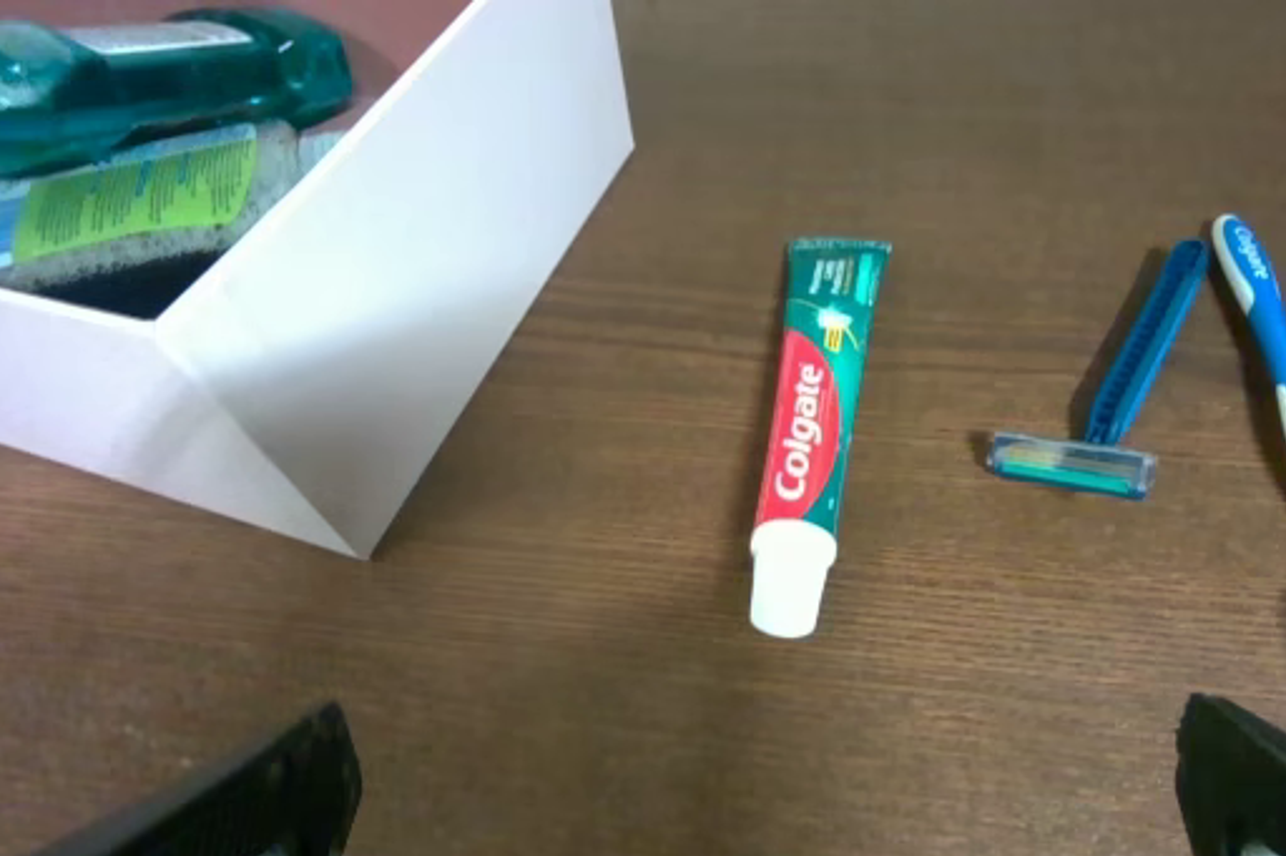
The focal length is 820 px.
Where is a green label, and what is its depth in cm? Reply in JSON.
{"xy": [177, 187], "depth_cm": 23.6}
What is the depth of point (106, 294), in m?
0.227
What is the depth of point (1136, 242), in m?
0.282
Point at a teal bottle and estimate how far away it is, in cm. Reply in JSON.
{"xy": [64, 91], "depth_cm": 23.0}
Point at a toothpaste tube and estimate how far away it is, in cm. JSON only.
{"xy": [835, 264], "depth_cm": 26.0}
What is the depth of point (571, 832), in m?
0.180
